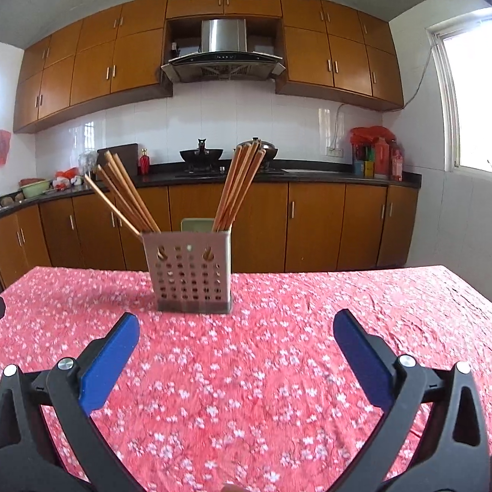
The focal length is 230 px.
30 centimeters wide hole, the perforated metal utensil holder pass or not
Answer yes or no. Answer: yes
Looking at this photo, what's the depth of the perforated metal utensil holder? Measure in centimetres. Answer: 35.0
